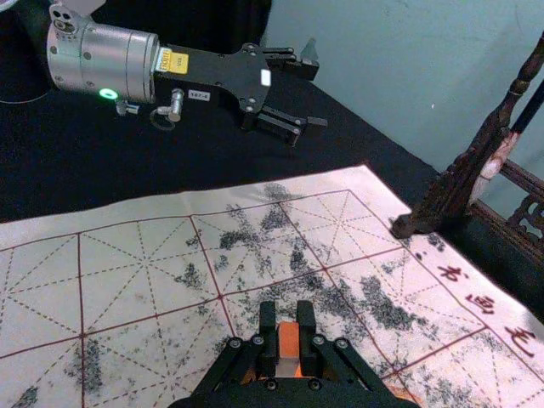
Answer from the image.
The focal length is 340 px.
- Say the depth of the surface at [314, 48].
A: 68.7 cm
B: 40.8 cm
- A
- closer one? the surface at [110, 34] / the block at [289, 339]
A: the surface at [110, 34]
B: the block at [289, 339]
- B
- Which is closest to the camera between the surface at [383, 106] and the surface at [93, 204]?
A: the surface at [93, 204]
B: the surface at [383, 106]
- A
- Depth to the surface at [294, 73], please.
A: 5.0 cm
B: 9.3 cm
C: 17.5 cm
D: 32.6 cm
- D
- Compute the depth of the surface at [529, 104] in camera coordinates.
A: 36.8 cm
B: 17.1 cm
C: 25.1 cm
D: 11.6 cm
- C
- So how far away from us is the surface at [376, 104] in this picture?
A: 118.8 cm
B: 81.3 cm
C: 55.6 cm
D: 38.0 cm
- C
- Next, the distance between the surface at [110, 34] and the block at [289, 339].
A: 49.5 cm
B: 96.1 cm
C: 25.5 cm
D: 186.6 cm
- C
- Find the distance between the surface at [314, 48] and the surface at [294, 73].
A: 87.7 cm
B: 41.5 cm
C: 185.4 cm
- B
